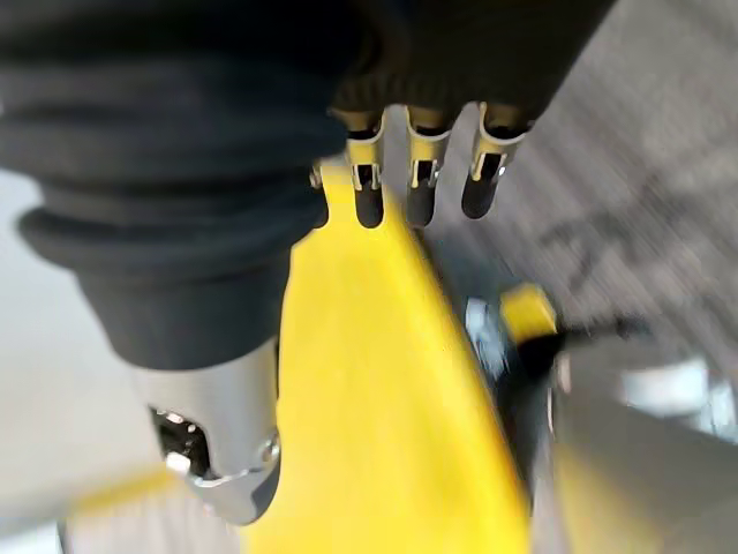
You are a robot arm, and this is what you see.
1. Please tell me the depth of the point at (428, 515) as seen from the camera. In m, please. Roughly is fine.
0.25
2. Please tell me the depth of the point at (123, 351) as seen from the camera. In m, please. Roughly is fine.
0.06
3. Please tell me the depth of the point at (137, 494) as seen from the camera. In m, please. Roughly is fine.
0.33
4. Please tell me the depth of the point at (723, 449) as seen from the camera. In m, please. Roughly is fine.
0.18
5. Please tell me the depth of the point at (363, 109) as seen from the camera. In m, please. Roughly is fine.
0.07
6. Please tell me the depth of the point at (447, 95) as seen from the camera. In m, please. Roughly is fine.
0.07
